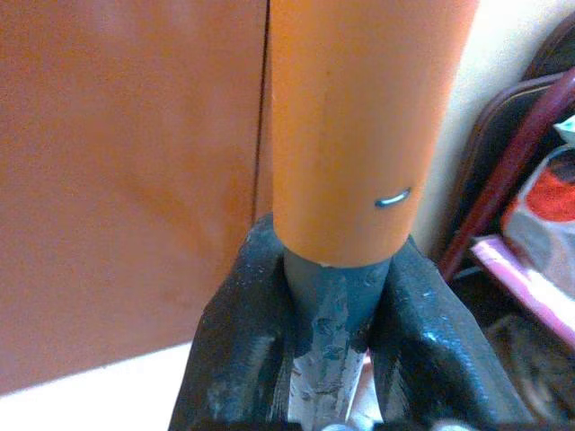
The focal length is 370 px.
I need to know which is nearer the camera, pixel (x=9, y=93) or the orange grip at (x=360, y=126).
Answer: orange grip at (x=360, y=126)
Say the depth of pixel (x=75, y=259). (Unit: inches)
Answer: 23.2
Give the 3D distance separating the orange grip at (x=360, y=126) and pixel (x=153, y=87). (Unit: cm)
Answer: 48.5
